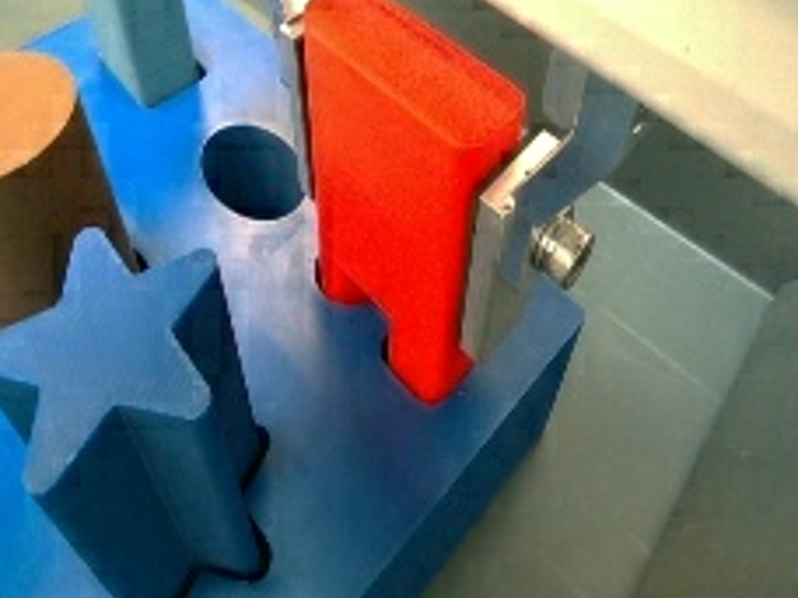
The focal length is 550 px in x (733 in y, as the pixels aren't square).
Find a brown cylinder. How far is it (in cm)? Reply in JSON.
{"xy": [22, 173], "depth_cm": 11.8}
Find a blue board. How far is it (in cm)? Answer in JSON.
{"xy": [365, 491], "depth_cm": 13.6}
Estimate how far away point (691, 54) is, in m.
0.066
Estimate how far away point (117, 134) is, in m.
0.202
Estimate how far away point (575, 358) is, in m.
0.220
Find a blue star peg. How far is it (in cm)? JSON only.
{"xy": [127, 396], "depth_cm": 9.2}
